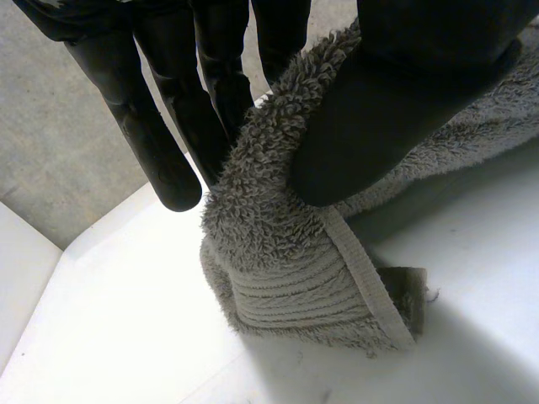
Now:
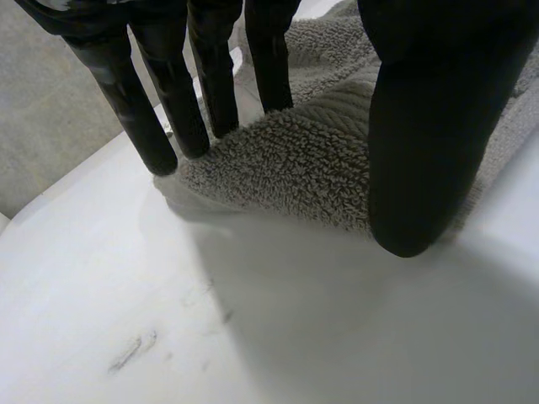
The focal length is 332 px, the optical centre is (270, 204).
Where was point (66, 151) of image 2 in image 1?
[115, 186]
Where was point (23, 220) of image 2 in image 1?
[76, 253]
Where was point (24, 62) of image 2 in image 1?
[83, 107]
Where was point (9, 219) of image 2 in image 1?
[62, 250]
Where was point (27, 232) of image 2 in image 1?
[84, 268]
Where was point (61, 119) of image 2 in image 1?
[111, 157]
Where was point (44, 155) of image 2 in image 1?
[95, 190]
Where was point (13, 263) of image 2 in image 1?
[76, 301]
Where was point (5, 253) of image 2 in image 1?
[65, 288]
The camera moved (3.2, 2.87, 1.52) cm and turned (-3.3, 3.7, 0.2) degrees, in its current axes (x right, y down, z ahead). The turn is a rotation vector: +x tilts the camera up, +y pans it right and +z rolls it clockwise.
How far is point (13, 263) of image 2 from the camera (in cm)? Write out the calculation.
In image 1: (76, 301)
Lens distortion: small
Without the rotation = (76, 301) rotated by (3.3, -3.7, -0.2) degrees = (50, 285)
Shift in x = 50 − 13 = 37 px
Pixels from centre = 50 − 270 = -220 px
Depth = (focal length × move right − pixels from centre × move ahead) ÷ shift = (332 × 3.2 − (-220) × 1.52) ÷ 37 = (1062.4 − (-334.4)) ÷ 37 = 1396.8 ÷ 37 = 37.8 cm
